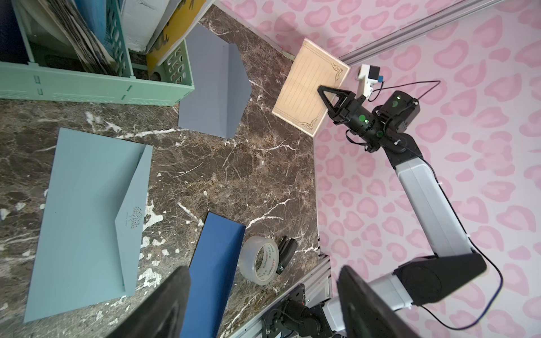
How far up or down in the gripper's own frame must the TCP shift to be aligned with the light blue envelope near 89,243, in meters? Down: 0.116 m.
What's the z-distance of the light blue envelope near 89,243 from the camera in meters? 0.261 m.
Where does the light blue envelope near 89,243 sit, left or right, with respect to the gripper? Left.
